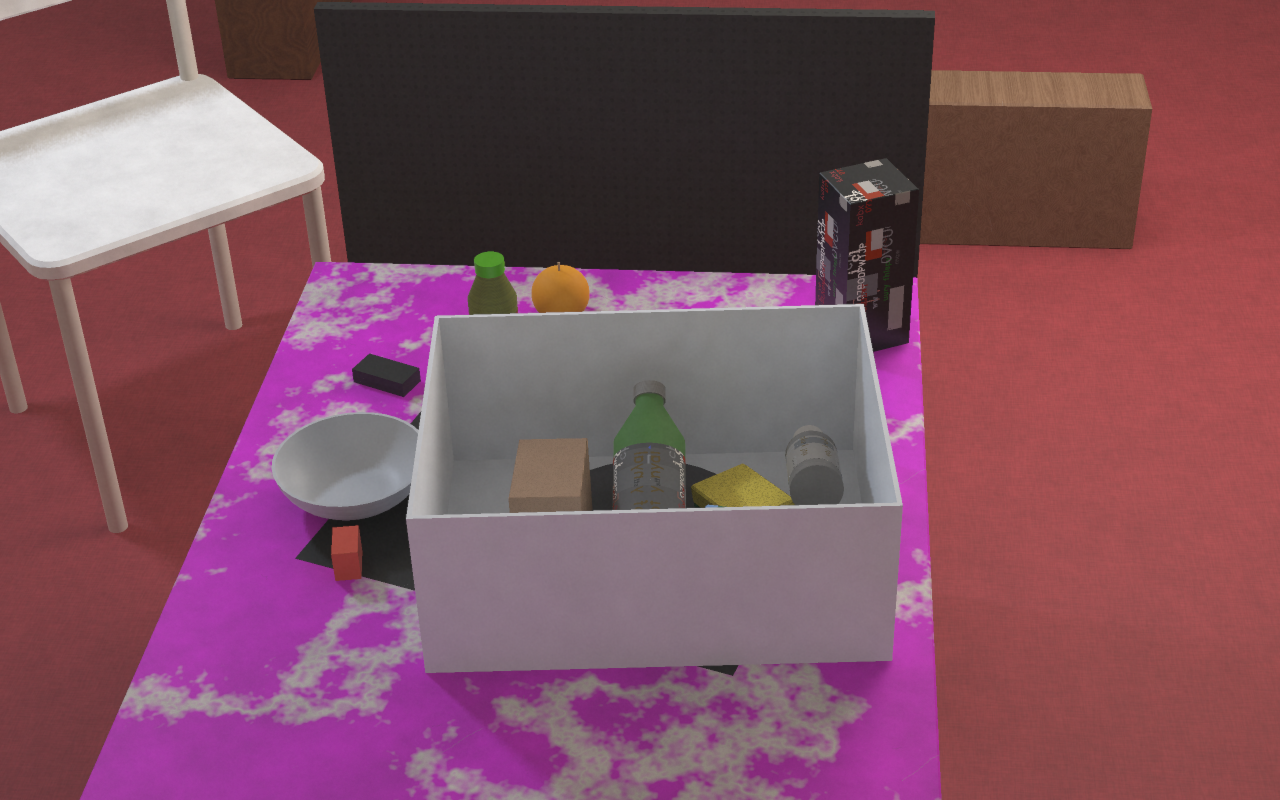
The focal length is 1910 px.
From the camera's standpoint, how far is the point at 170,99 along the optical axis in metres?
2.897

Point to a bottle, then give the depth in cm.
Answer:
(813,468), 168.8 cm

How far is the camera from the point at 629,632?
161.6 centimetres

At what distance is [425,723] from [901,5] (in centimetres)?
294.9

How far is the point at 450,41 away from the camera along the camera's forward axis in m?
2.203

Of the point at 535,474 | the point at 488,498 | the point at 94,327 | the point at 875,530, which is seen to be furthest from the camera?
the point at 94,327

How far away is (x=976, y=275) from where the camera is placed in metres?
3.293

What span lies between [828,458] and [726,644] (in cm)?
19.9

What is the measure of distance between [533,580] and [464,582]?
5.7 centimetres

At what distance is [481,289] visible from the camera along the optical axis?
1916 mm

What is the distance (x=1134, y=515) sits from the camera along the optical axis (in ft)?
9.037

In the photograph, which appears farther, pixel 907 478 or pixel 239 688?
pixel 907 478

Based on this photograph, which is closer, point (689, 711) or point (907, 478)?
point (689, 711)

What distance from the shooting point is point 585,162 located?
2.279 m

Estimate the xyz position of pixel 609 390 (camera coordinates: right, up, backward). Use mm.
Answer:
(-29, 9, -1832)

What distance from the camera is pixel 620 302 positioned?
6.928ft

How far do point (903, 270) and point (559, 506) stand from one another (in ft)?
1.699

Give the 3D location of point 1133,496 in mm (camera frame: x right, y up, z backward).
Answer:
(720, -141, -2790)
